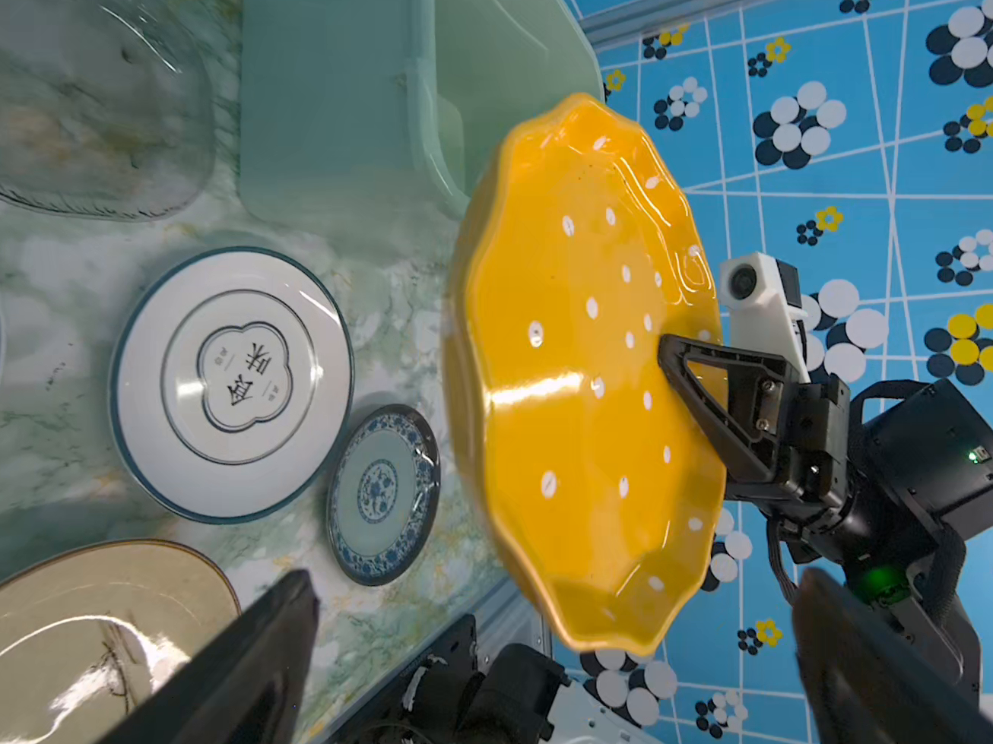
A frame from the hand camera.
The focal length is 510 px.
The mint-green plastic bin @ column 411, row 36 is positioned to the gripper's left.
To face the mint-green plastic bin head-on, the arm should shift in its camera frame up.
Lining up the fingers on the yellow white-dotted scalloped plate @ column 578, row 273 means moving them 1.5 cm right and 0.4 cm up.
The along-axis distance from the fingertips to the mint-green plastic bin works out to 26.7 cm.
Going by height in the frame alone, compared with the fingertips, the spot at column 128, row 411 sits higher.
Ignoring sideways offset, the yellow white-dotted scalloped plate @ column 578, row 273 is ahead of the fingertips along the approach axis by 13.4 cm.
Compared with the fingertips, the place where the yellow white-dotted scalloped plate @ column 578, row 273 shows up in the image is higher.
